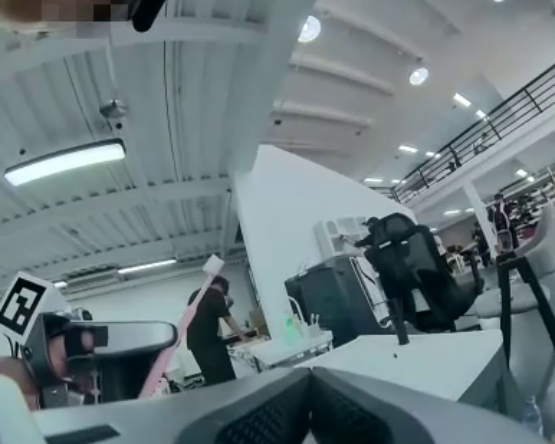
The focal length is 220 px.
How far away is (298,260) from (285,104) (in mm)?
4918

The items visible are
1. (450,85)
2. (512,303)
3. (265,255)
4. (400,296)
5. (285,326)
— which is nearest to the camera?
(512,303)

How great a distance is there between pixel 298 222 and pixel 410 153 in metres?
5.673

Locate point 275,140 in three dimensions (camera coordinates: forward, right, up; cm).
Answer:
(696.9, -10.9, 262.4)

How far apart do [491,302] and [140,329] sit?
1237 millimetres

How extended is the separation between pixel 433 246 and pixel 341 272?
941 mm

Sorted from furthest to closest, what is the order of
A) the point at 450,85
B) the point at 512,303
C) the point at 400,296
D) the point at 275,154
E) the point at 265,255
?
the point at 450,85 → the point at 275,154 → the point at 265,255 → the point at 400,296 → the point at 512,303

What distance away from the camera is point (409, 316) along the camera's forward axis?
119.8 centimetres

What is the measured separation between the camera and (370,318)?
1.689 meters

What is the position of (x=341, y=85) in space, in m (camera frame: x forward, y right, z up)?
(5.711, 1.672, 3.978)

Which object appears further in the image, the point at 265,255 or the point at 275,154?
the point at 275,154

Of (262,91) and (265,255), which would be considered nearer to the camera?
(262,91)

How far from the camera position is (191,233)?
430.5cm

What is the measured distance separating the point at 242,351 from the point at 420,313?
168.4 centimetres

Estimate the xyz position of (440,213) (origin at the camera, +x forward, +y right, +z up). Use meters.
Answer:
(5.378, 4.779, 0.429)

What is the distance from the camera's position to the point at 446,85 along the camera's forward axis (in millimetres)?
4662

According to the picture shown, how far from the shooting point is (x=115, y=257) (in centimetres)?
384.8

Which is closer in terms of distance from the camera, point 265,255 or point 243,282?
point 265,255

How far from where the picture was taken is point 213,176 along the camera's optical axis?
9.630 feet

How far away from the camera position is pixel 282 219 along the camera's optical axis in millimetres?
3353

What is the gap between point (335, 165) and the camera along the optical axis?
25.946 ft

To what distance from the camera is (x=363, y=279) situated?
1.880 meters

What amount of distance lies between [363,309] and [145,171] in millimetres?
2784
